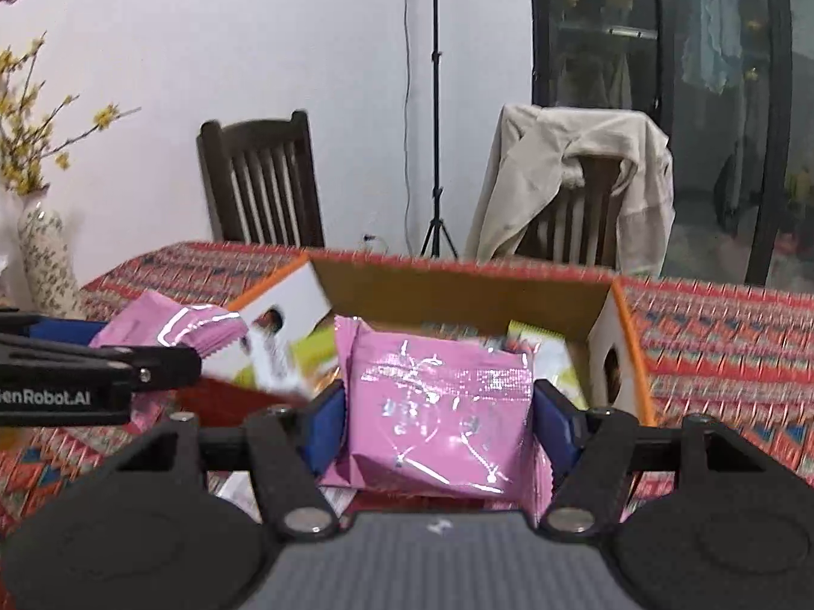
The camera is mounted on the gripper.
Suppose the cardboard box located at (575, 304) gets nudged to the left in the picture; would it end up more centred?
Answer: yes
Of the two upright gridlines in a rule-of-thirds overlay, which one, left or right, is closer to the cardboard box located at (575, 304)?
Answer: right
